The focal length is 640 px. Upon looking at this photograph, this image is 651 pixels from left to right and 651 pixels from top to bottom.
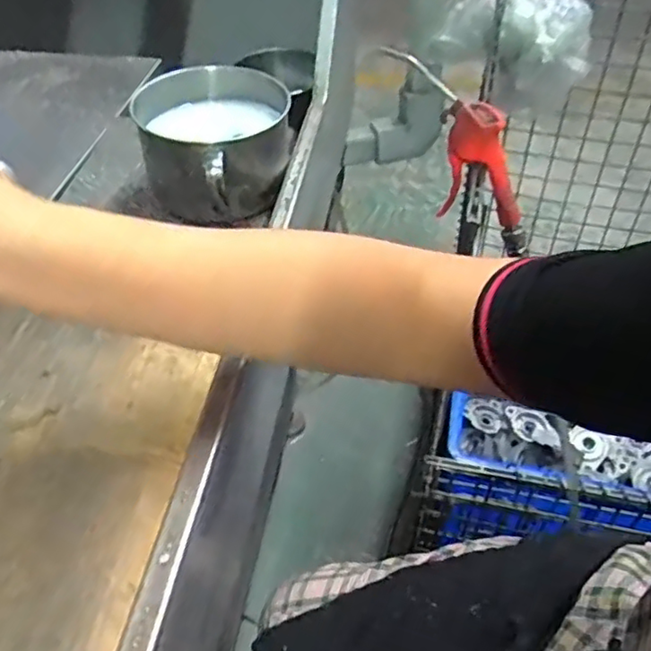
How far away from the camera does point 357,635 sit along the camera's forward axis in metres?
0.606

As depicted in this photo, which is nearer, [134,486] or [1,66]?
[134,486]

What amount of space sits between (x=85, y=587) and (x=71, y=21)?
89.5 cm

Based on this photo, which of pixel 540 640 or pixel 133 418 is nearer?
pixel 133 418

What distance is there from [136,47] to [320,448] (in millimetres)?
766

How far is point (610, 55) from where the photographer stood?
54.16 inches

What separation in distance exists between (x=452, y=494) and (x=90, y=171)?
0.585 meters

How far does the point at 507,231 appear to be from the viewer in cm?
68.2

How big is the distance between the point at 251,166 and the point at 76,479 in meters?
0.309

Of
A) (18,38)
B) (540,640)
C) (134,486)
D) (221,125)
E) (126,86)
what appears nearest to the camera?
(134,486)

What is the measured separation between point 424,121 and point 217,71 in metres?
0.575

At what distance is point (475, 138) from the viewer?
0.633 m

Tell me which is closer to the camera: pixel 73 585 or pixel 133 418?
pixel 73 585

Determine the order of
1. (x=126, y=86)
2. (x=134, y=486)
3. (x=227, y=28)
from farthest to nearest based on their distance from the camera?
(x=227, y=28) > (x=126, y=86) > (x=134, y=486)

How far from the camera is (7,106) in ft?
2.614

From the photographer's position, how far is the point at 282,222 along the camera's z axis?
53.6 centimetres

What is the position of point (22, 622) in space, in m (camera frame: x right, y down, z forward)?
(-0.150, 0.148, 0.320)

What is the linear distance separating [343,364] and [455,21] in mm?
773

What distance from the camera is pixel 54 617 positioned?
32.2 centimetres

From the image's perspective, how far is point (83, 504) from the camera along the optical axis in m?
0.361

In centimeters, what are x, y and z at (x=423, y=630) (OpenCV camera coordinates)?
(8.7, 27.2, 57.3)

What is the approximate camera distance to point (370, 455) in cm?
125.0

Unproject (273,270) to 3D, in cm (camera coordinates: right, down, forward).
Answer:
(-2.9, -3.0, 35.3)
